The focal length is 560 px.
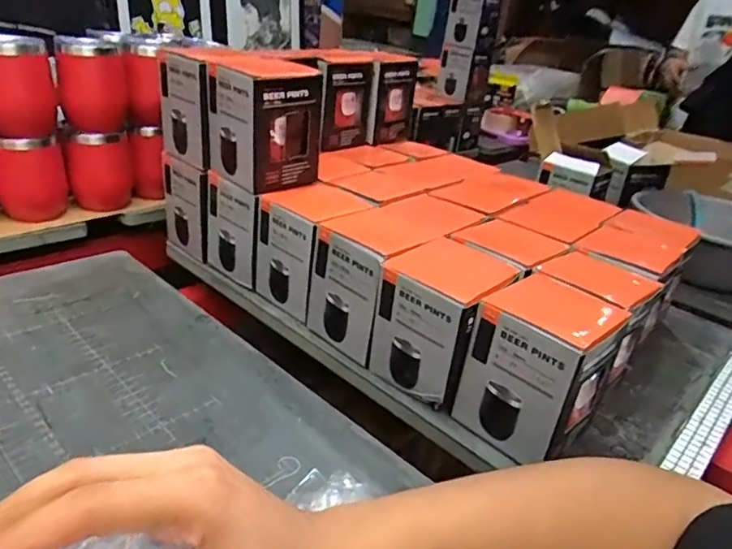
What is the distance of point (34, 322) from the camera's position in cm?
55.7

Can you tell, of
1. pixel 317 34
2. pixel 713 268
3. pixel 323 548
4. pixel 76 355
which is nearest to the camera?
pixel 323 548

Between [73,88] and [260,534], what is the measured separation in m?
0.69

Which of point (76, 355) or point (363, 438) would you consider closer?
point (363, 438)

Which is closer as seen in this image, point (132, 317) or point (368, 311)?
point (368, 311)

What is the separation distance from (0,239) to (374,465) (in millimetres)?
584

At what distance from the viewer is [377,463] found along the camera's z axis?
17.29 inches

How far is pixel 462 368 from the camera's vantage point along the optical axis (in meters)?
0.47

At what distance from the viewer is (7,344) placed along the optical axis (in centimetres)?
51.7

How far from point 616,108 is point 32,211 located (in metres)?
1.29

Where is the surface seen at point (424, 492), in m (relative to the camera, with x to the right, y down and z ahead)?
(0.033, 0.124, 0.319)

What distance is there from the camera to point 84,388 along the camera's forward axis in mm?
477

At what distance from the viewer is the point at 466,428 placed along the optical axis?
1.597 feet

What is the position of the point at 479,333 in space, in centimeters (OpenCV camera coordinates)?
(9.2, 4.8, 45.3)

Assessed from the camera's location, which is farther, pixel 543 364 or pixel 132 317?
pixel 132 317

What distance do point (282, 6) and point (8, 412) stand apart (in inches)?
92.34

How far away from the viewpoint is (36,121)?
0.71m

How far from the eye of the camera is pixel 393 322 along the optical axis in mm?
498

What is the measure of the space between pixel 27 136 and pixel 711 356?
0.87 metres

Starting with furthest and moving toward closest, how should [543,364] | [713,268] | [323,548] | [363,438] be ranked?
[713,268] → [363,438] → [543,364] → [323,548]

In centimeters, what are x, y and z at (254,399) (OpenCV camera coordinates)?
(-9.7, 10.8, 48.6)

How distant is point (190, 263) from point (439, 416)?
1.272 feet

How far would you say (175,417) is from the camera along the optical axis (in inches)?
18.06
